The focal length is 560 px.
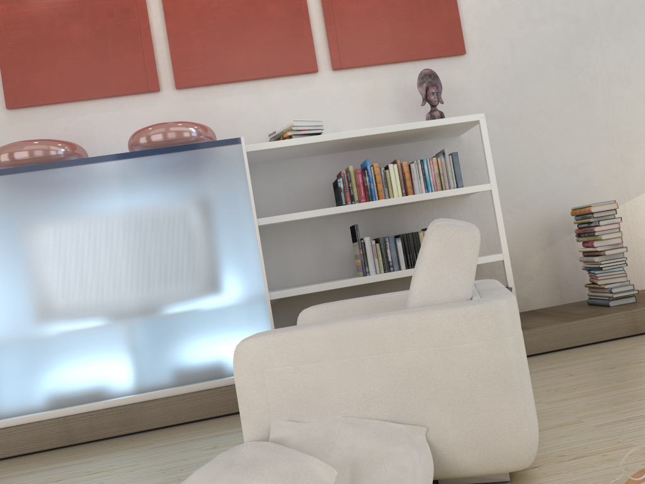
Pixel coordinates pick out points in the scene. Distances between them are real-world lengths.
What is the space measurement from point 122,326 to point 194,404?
595 mm

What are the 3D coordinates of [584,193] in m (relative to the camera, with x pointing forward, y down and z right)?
(4.21, -0.37, 1.97)

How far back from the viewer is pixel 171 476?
7.56 ft

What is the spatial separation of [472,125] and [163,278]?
2.26 metres

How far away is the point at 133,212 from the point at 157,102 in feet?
3.53

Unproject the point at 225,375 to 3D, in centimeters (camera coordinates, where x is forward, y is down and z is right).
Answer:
(316, 75, -55)

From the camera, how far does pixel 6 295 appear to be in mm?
3046

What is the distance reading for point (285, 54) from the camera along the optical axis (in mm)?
3955

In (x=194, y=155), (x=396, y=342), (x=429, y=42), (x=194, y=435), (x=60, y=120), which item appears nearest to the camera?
(x=396, y=342)

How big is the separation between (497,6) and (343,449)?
3715mm

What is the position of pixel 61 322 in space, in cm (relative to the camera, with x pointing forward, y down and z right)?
(307, 44, -144)

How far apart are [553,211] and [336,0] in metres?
2.23

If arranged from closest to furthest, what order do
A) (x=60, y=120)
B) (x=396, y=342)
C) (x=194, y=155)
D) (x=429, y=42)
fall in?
(x=396, y=342) < (x=194, y=155) < (x=60, y=120) < (x=429, y=42)

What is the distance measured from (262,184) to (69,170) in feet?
4.20

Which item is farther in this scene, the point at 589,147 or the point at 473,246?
the point at 589,147

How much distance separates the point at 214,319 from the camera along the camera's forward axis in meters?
3.17

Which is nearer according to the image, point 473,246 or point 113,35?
point 473,246

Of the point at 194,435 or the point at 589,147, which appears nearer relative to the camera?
the point at 194,435

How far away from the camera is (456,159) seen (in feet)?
12.1

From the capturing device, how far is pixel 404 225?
4.03 meters

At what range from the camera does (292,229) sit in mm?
3932

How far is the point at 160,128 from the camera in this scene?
327cm

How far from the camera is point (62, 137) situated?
378 cm
